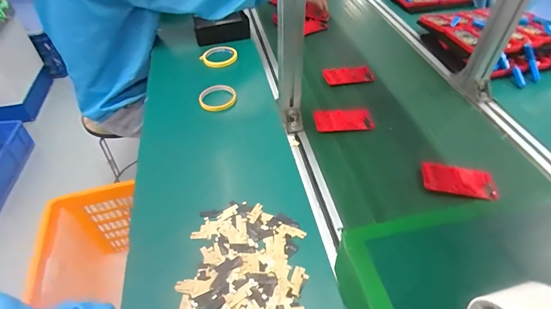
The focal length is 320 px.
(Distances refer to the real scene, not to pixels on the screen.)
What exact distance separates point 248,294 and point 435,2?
1.085 metres

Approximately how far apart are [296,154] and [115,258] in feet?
3.132

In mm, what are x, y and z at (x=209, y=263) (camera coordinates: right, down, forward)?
(-99, 163, 484)

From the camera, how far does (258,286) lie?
0.456 meters

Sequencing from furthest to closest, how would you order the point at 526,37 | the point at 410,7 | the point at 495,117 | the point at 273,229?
the point at 410,7
the point at 526,37
the point at 495,117
the point at 273,229

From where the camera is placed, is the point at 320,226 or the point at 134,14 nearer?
the point at 320,226

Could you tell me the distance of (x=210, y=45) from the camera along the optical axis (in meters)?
0.930

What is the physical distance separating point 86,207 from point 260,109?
652mm

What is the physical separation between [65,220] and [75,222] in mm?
33

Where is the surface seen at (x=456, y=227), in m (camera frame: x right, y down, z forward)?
(0.227, 0.091, 0.404)

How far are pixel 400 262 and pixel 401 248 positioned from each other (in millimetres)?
18

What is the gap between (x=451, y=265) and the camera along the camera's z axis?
367 mm

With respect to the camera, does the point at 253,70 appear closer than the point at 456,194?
No

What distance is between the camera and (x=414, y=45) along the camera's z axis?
93.3 centimetres

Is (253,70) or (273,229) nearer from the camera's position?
(273,229)

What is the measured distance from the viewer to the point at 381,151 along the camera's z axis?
67.1 cm

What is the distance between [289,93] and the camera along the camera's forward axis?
0.649 m

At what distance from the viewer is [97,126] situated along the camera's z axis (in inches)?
42.78

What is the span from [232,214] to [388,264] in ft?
0.869

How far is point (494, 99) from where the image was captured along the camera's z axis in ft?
2.389

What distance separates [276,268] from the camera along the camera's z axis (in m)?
0.473

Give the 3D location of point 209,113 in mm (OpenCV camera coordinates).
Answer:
(-163, -100, 797)

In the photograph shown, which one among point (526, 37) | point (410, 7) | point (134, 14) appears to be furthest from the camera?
point (410, 7)
